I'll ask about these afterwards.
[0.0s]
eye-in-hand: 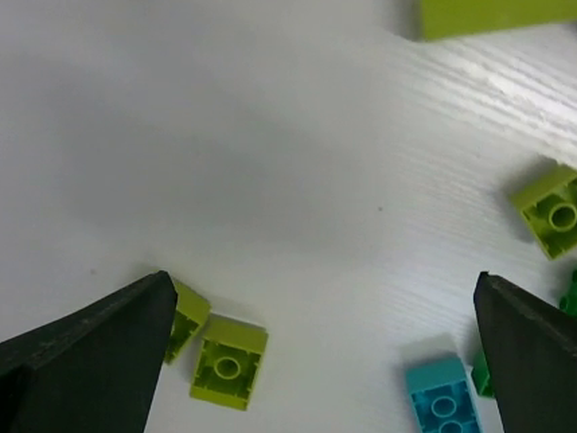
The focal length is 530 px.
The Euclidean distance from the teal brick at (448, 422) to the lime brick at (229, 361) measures 0.12 m.
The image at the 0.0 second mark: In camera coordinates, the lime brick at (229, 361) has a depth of 0.28 m.
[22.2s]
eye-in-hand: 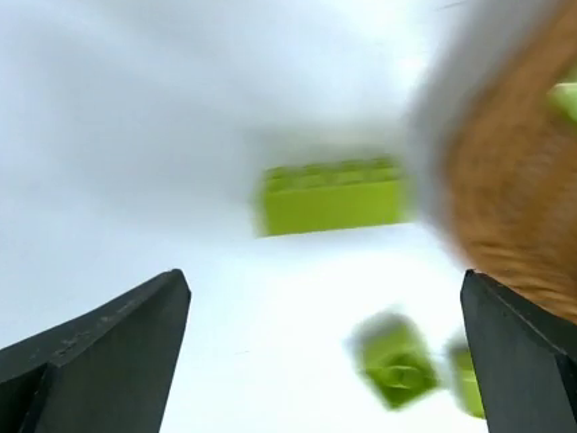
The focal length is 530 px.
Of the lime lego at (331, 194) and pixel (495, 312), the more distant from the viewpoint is the lime lego at (331, 194).
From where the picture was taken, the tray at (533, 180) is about 0.23 m away.
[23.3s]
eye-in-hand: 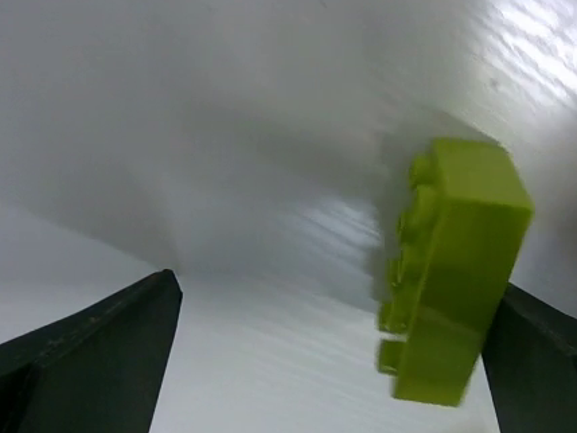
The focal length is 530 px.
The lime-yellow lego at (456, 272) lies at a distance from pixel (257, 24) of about 0.07 m.
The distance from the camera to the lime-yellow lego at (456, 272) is 0.11 m.
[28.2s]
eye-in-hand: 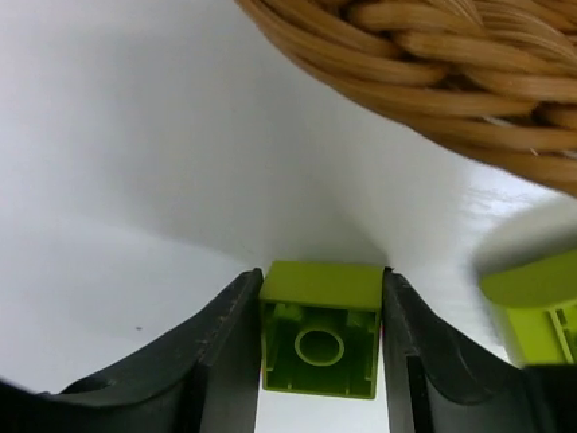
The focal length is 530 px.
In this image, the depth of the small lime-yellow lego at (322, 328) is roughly 0.14 m.
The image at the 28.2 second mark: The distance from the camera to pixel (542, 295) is 0.12 m.
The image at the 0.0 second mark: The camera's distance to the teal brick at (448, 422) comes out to 0.27 m.
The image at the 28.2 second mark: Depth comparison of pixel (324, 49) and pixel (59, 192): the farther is pixel (59, 192).
